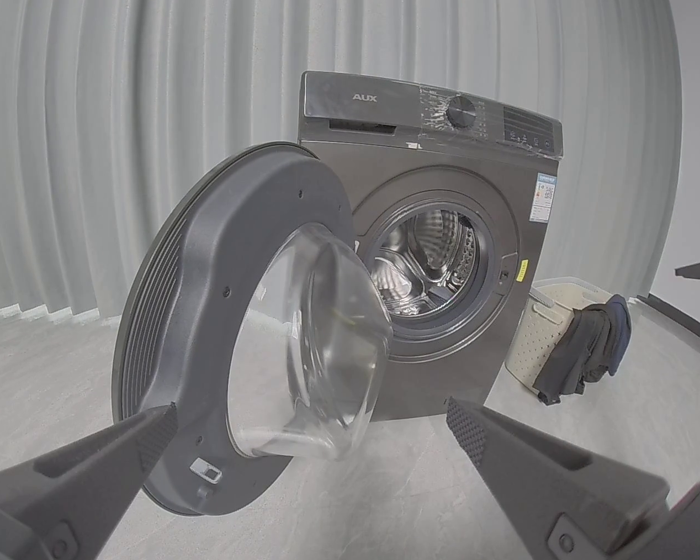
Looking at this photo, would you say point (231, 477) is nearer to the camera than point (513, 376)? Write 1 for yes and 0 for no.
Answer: 1
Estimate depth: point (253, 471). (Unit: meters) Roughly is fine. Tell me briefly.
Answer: Point (253, 471) appears at a camera distance of 0.27 m.
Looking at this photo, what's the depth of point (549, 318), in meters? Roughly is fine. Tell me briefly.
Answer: Measured from the camera, point (549, 318) is 0.88 m away.
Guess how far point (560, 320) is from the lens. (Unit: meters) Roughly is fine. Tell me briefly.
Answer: Point (560, 320) lies at roughly 0.84 m from the camera.
